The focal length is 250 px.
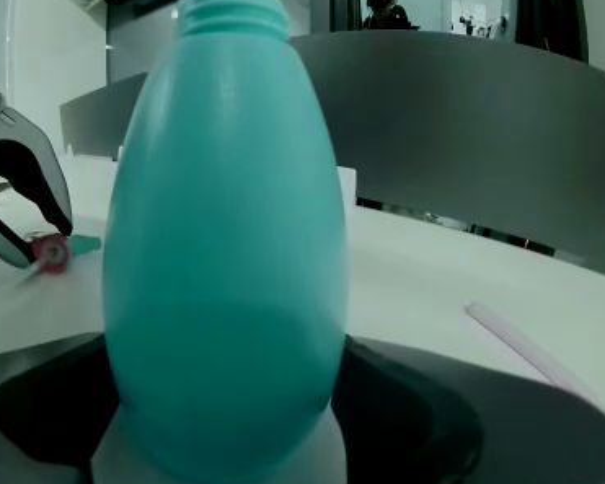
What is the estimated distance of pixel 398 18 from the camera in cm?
71.2

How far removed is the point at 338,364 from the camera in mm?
75

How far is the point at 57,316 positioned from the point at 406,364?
0.185 meters

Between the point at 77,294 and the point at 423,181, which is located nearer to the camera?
the point at 77,294

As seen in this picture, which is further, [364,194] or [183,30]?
[364,194]

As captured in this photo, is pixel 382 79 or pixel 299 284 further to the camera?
pixel 382 79

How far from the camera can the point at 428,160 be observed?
322mm

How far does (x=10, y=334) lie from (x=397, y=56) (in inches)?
18.54

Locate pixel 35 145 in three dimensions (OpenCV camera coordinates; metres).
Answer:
(-0.194, -0.071, 0.104)

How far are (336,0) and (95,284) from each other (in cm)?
89.4

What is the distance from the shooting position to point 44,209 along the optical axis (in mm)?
126

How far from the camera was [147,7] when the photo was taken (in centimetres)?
85.2

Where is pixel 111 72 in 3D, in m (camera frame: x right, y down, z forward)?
(-1.118, -1.071, 1.002)

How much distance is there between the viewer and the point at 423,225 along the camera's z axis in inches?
13.77

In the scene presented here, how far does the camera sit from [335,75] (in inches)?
12.41

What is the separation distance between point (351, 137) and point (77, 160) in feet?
2.996

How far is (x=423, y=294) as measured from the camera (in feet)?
0.671

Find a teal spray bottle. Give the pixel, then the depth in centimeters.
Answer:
(224, 238), 4.9 centimeters
